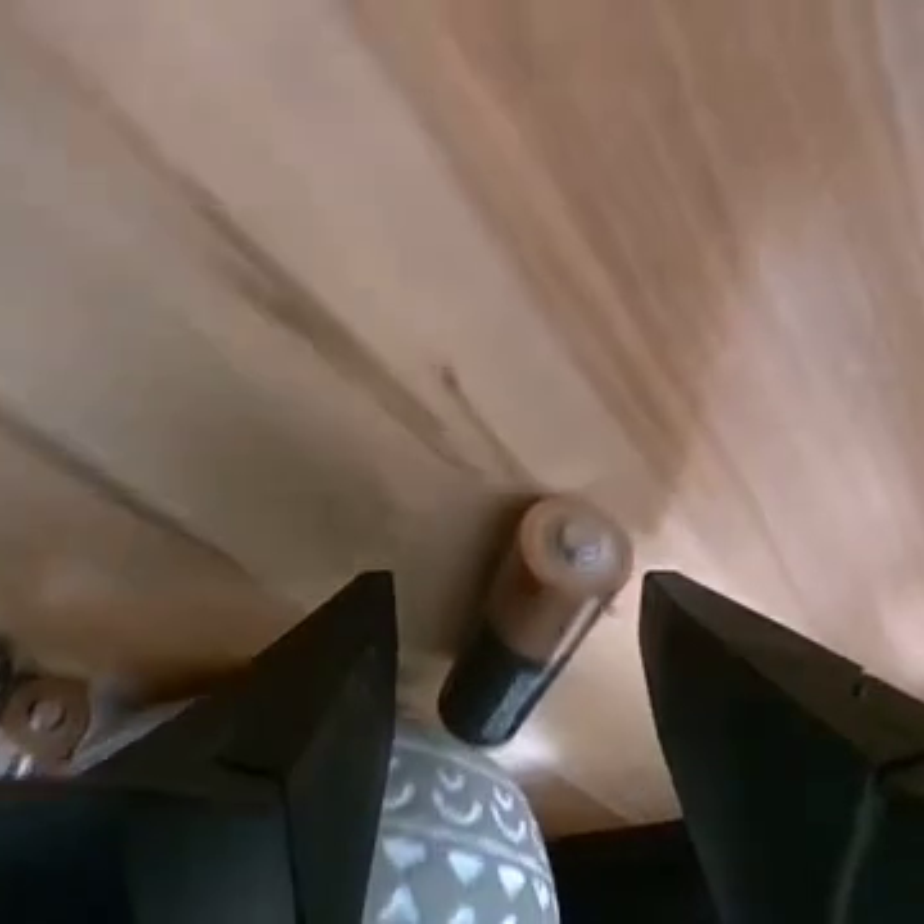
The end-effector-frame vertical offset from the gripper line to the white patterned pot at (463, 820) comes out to 0.04 m down.
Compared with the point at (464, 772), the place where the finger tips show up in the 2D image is higher.
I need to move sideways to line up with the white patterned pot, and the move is 0.01 m left.
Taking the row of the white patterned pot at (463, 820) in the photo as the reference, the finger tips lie above it.
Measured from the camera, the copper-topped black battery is 0.11 m away.
